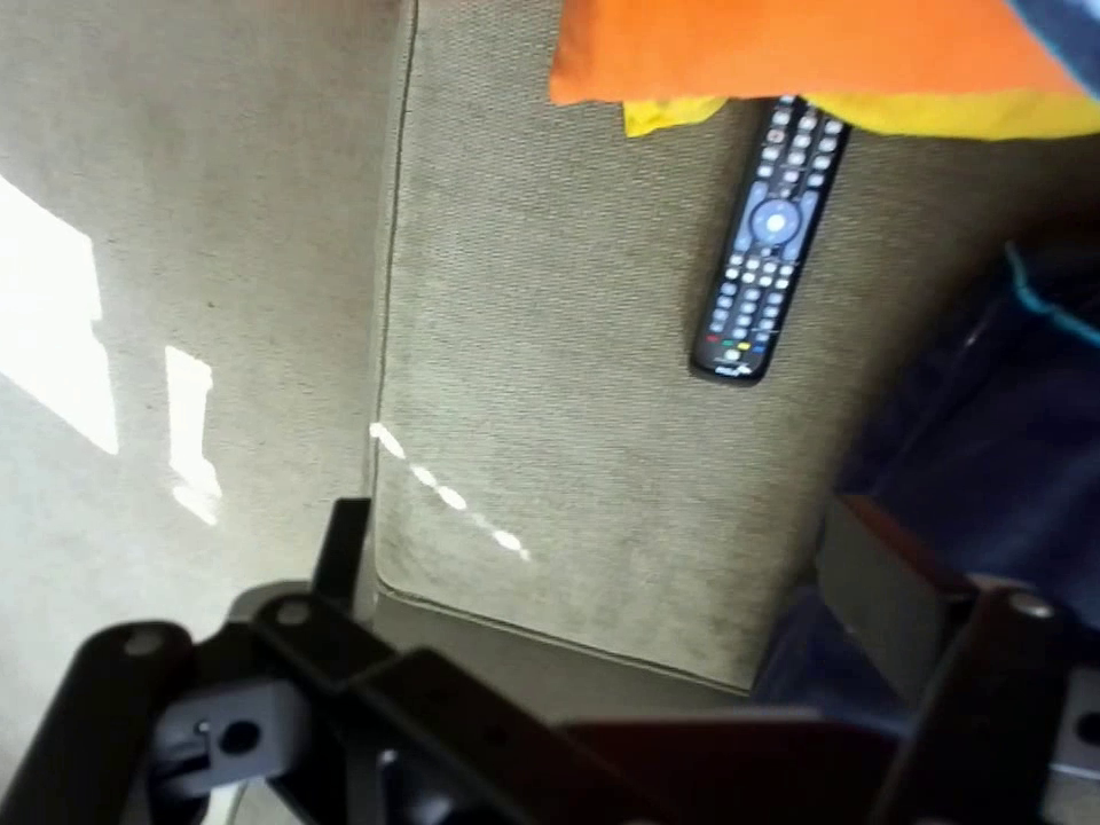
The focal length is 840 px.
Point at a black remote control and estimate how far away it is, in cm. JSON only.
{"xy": [803, 135], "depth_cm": 46.8}
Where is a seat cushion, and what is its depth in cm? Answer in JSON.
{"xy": [600, 494], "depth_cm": 64.3}
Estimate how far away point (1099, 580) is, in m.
0.406
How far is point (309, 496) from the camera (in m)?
1.371
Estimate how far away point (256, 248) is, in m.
1.149
